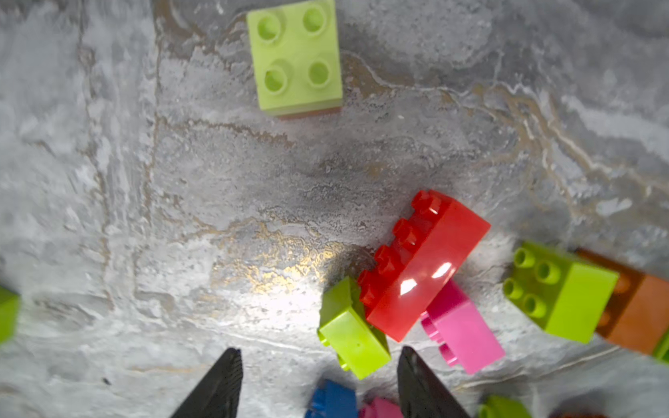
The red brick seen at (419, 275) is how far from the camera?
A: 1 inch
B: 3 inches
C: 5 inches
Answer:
C
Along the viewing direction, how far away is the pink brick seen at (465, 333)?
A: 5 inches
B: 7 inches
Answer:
A
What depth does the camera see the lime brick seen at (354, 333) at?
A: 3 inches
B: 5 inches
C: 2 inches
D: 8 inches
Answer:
B
